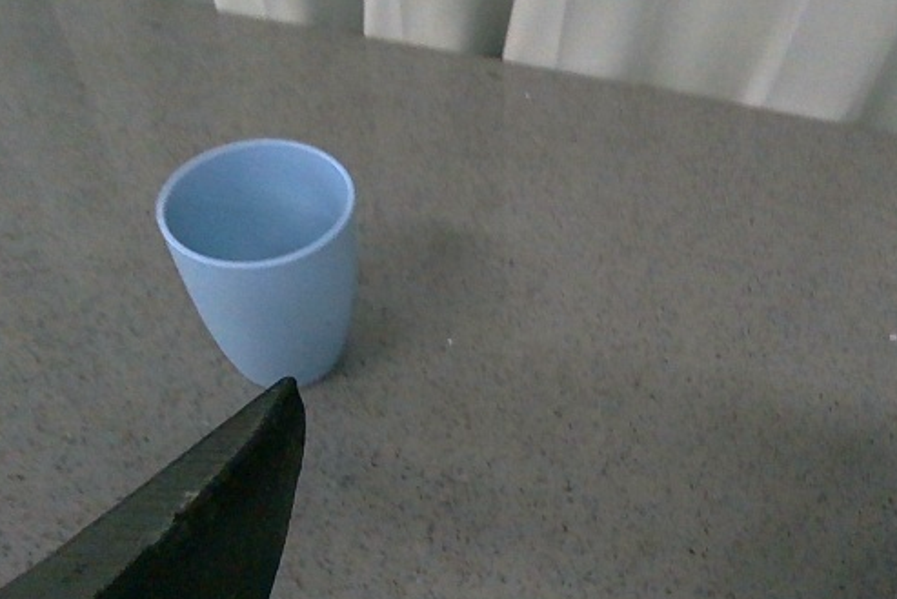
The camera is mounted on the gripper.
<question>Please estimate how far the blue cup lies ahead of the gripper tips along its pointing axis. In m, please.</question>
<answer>0.222 meters.</answer>
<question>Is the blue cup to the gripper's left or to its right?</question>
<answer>Left.</answer>
